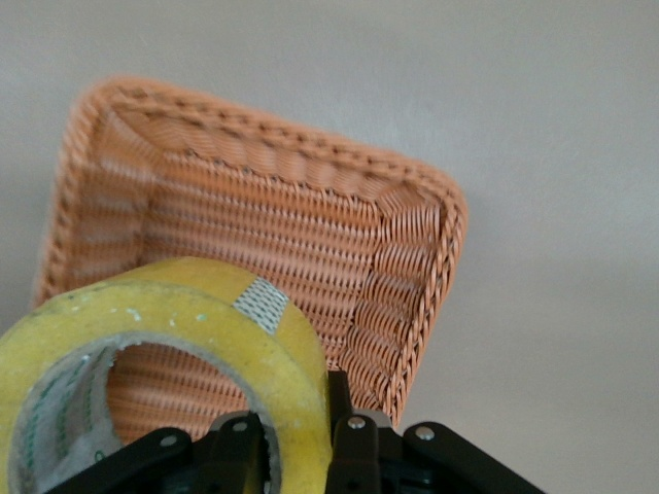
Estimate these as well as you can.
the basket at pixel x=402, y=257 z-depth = 285 millimetres
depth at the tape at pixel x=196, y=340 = 116 millimetres
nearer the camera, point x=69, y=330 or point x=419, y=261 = point x=69, y=330
